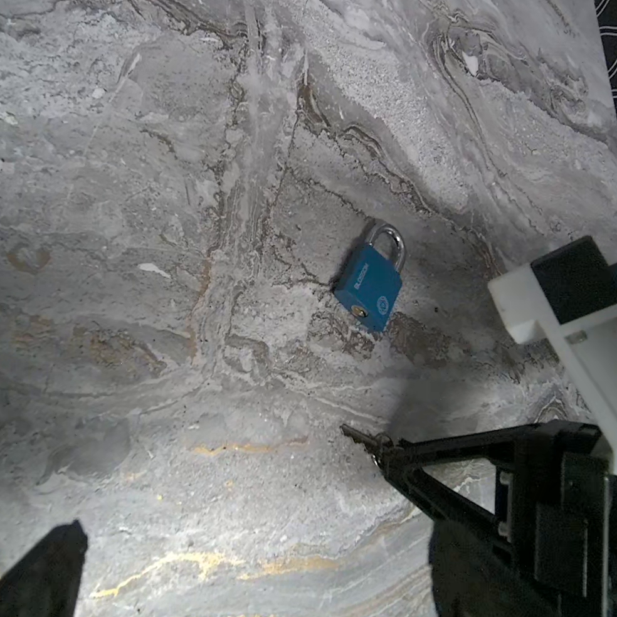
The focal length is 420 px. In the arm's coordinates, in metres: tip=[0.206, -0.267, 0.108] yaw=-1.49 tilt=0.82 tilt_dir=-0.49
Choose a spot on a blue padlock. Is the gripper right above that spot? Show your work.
Blue padlock: at (371, 282)
Where the gripper would land: (135, 484)
Error right in the image: about 0.125 m
Error up in the image: about 0.095 m
Image right, in the arm's axes = (cos(yaw), sin(yaw)) = (cos(-1.49), sin(-1.49)) = (0.081, -0.997)
Image up, in the arm's axes = (-sin(yaw), cos(yaw)) = (0.997, 0.081)
Move = error right * image right + error up * image up = 0.125 * (0.081, -0.997) + 0.095 * (0.997, 0.081) = (0.105, -0.117) m
Goal = tip + move = (0.206, -0.267) + (0.105, -0.117) = (0.311, -0.384) m
Length of the move = sqrt(0.105^2 + (-0.117)^2) = 0.157 m
Lined up (within 0.02 m)? 0.157 >= 0.02, so no
